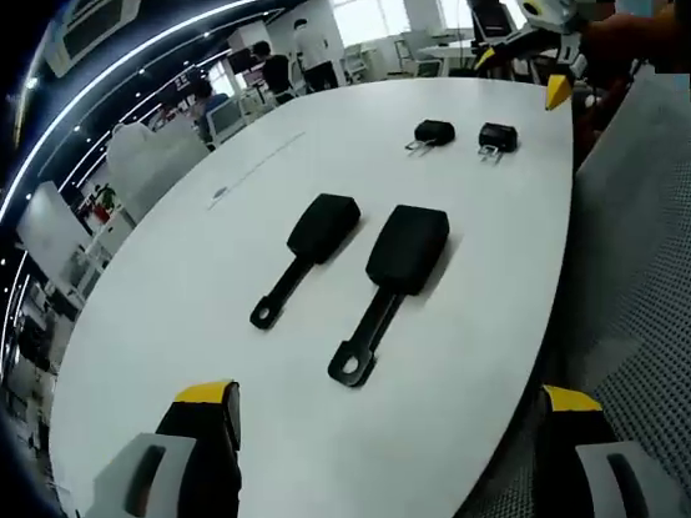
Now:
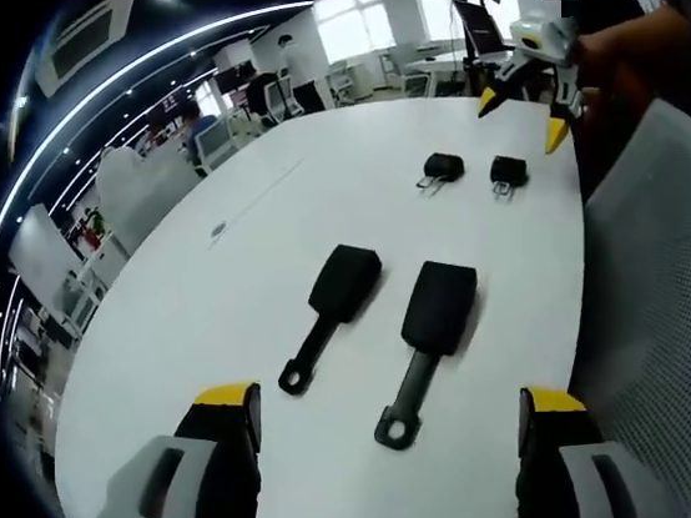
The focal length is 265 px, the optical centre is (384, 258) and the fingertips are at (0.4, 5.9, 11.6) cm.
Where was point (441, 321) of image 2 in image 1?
[406, 259]
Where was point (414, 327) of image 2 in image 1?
[379, 264]
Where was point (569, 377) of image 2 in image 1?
[545, 326]
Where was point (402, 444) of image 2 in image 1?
[354, 381]
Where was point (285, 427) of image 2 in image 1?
[250, 363]
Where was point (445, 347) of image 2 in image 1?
[410, 287]
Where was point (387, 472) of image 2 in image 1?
[337, 408]
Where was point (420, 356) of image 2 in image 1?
[384, 294]
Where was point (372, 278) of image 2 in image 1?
[349, 225]
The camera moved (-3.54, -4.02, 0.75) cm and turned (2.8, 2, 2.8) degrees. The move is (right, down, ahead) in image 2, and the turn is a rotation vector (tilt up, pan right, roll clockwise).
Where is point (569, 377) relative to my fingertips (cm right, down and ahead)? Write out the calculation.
Same point in image 1: (545, 326)
Lens distortion: too large to triangulate
Depth by eye ≈ 16.0 cm
Right of the camera ≈ 15.0 cm
Down from the camera ≈ 9.7 cm
From the fingertips = (right, down, depth) − fingertips = (15.0, 9.7, 16.0) − (0.4, 5.9, 11.6) = (14.6, 3.8, 4.4) cm
Is that point where the fingertips would close? no
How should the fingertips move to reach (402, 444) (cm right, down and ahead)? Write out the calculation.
Same point in image 1: (354, 381)
Lens distortion: too large to triangulate
Depth by eye ≈ 16.1 cm
Right of the camera ≈ 1.3 cm
Down from the camera ≈ 13.9 cm
From the fingertips = (right, down, depth) − fingertips = (1.3, 13.9, 16.1) − (0.4, 5.9, 11.6) = (0.9, 8.0, 4.5) cm
Is that point where the fingertips would close? no
